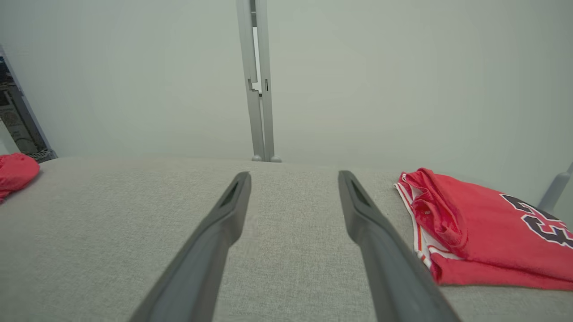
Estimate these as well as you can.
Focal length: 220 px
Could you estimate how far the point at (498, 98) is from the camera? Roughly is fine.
Roughly 0.60 m from the viewpoint.
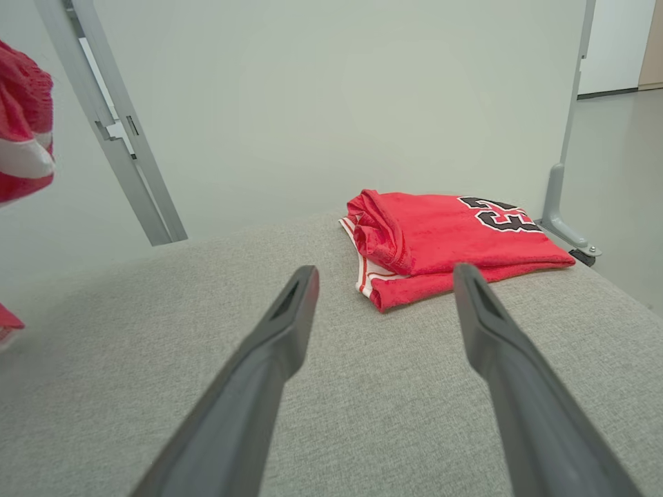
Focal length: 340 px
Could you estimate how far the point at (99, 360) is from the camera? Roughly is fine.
Roughly 0.29 m from the viewpoint.
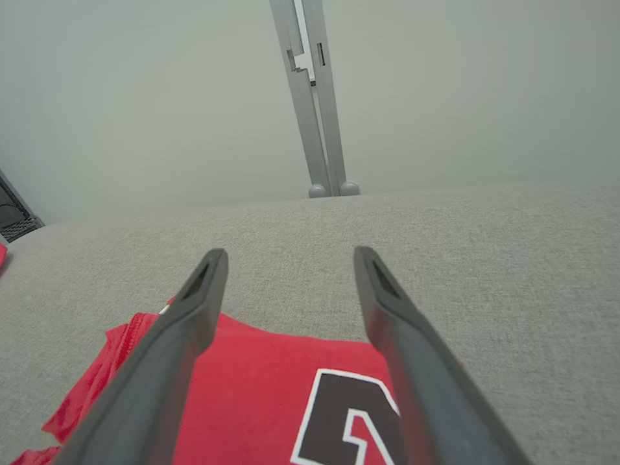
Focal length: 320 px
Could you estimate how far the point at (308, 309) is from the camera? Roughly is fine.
Roughly 0.24 m from the viewpoint.
